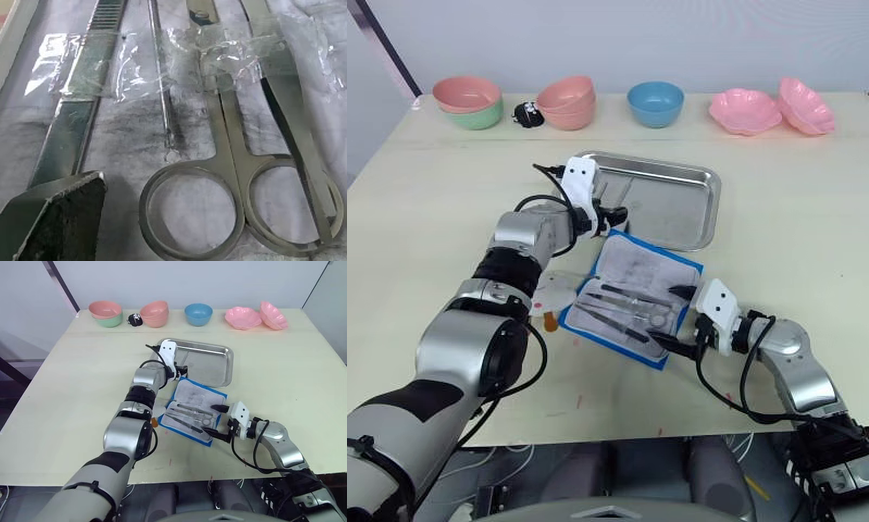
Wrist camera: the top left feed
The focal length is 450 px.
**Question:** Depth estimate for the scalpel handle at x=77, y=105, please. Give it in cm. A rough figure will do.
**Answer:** Maybe 12 cm.

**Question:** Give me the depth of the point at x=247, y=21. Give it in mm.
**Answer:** Depth: 139 mm.

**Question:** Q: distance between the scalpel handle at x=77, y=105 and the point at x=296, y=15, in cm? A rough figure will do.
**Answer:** Around 7 cm, point to point.

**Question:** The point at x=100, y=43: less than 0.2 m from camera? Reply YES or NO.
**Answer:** YES

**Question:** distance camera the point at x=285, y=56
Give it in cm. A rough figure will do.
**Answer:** I'd estimate 13 cm.

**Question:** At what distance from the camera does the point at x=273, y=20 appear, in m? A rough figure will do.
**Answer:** Its depth is about 0.14 m.

